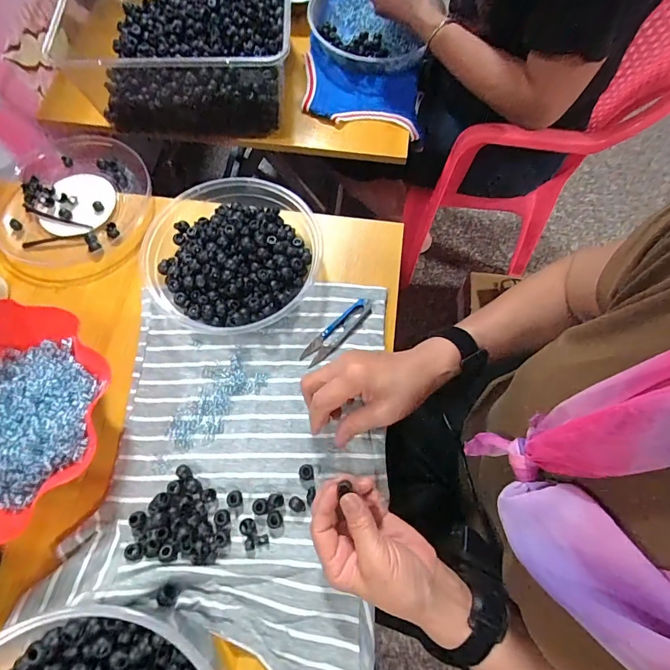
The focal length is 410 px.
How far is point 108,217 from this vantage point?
1.726 feet

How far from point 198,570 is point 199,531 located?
0.106 feet

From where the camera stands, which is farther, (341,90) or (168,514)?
(341,90)

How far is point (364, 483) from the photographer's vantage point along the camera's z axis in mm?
352

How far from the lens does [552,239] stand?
1.168 metres

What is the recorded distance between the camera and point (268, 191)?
0.504 m

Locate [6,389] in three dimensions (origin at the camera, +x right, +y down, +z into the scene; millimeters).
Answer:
(-325, 54, 401)

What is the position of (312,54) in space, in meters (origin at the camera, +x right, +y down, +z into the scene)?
(-0.038, -0.463, 0.669)

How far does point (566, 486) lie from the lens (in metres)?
0.273

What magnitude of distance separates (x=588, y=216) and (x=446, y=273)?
19.24 inches

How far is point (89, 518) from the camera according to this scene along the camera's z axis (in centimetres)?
39.1

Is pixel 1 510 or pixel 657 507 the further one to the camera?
pixel 1 510

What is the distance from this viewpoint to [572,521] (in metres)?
0.254

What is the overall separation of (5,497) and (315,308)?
0.346 meters

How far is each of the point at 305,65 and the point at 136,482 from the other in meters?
0.688

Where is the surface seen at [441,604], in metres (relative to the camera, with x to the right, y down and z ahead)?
(0.085, 0.217, 0.326)

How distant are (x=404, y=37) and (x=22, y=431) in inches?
30.22

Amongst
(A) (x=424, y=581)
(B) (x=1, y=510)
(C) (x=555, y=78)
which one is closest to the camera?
(A) (x=424, y=581)

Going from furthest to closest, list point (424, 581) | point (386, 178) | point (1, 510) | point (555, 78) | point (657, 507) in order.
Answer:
point (386, 178) → point (555, 78) → point (1, 510) → point (424, 581) → point (657, 507)

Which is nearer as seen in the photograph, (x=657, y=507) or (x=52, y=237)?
(x=657, y=507)

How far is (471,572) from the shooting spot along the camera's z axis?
14.22 inches

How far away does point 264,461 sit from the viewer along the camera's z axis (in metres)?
0.417

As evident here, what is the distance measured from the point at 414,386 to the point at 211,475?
0.733 ft
